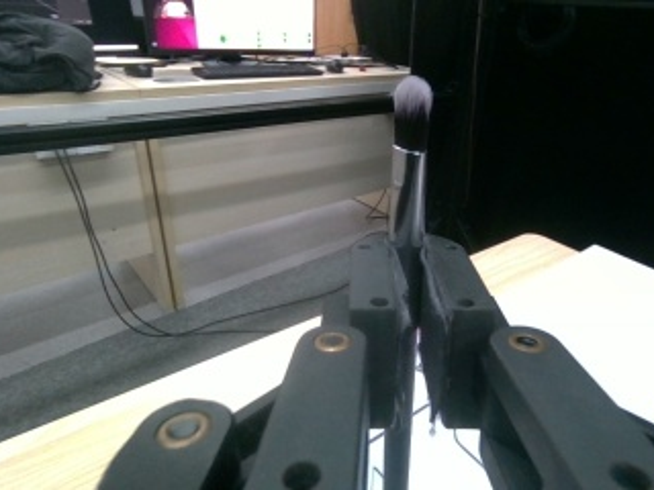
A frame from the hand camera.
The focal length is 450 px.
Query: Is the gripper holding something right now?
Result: Yes, a brush
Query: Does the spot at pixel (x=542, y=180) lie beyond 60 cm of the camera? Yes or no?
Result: Yes
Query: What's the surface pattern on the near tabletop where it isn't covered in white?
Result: Light wood grain
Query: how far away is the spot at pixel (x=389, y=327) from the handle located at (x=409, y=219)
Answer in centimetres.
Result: The distance is about 2.9 cm.
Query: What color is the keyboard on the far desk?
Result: Black
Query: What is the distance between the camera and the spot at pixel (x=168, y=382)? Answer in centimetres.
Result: Estimated at 41.2 cm.
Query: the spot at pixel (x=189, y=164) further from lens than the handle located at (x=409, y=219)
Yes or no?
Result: Yes
